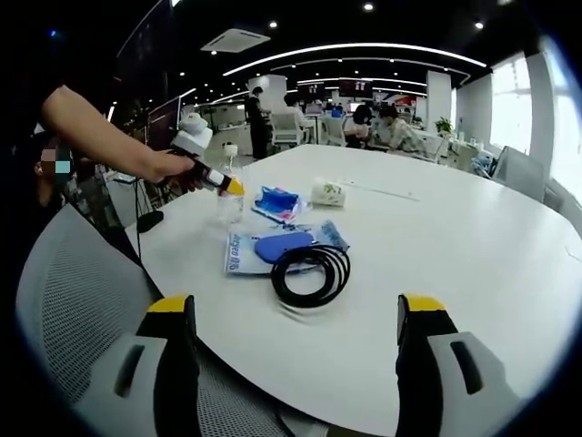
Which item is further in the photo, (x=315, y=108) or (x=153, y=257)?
(x=315, y=108)

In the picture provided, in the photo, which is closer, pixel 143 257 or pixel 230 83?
pixel 143 257

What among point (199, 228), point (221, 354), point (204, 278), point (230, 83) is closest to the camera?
point (221, 354)

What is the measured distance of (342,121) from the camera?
7.864 feet

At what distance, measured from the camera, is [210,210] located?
513mm

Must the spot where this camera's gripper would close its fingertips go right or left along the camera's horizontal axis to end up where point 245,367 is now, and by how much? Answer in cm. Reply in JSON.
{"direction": "left", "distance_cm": 6.9}

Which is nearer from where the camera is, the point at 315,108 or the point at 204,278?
the point at 204,278

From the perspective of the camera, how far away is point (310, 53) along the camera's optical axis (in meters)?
3.92

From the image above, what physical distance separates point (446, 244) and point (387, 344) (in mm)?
273

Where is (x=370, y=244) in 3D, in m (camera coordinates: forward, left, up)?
(0.351, -0.148, -0.058)

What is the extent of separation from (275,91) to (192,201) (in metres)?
5.90

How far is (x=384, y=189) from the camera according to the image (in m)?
0.57

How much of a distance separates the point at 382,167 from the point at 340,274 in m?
0.67

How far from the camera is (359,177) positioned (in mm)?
673

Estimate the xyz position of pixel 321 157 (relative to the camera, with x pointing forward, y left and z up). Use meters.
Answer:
(0.952, -0.138, 0.298)

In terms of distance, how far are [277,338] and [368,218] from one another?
1.098 ft

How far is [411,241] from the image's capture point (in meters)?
0.34

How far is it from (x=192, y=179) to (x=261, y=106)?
12.587 feet

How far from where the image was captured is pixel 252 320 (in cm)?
22.9

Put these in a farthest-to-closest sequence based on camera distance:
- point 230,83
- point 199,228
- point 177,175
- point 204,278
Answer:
point 230,83, point 199,228, point 177,175, point 204,278

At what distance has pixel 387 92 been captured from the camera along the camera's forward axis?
4.54 meters

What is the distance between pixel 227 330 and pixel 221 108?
6.19 meters

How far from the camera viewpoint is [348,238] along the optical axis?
14.72 inches

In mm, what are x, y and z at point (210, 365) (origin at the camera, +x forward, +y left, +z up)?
(177, 111, -199)

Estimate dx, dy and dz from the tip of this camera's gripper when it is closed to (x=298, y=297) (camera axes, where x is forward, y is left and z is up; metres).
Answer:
(0.123, 0.006, -0.060)

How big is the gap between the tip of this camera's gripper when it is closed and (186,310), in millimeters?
83

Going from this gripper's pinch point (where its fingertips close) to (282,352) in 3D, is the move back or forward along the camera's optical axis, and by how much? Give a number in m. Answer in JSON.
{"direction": "forward", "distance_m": 0.059}
